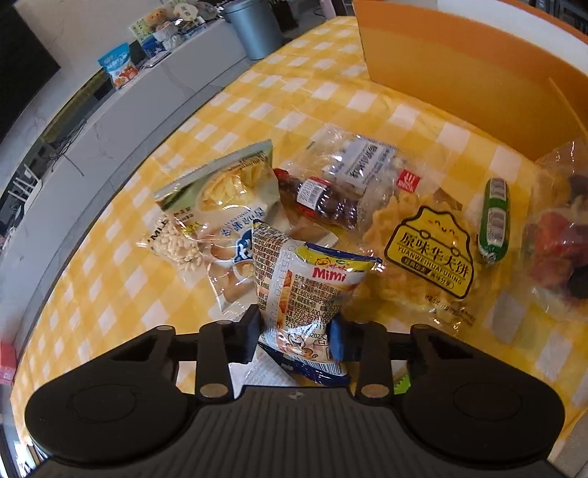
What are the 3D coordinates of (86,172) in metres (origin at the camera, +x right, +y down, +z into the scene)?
(-1.097, -0.393, 1.106)

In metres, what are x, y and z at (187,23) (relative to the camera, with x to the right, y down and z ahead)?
(-0.628, -1.305, 1.111)

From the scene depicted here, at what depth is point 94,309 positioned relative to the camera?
10.56 inches

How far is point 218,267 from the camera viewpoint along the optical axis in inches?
7.77

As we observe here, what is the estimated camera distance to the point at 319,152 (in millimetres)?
252

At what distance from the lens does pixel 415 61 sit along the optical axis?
21.6cm

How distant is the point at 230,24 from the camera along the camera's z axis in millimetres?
1177

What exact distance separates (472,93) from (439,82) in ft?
0.125

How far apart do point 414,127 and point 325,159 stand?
0.102 metres

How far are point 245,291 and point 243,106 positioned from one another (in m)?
0.272

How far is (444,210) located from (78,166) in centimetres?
156.1

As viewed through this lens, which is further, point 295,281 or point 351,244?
point 351,244

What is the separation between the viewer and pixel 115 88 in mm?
1137

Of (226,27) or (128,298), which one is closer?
(128,298)

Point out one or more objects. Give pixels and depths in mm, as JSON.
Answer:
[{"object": "pastry bag", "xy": [217, 205], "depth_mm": 203}, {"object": "small Mimi snack bag", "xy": [309, 291], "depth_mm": 126}, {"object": "dark bottle", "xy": [319, 202], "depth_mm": 203}, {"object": "green sausage", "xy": [494, 221], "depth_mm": 142}, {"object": "counter", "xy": [121, 110], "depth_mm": 1080}, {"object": "waffle-cookie bag", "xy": [429, 254], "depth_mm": 147}]

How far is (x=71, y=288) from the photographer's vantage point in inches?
11.98

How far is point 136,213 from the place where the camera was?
1.033ft

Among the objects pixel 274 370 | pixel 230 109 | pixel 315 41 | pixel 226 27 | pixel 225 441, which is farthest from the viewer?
pixel 226 27
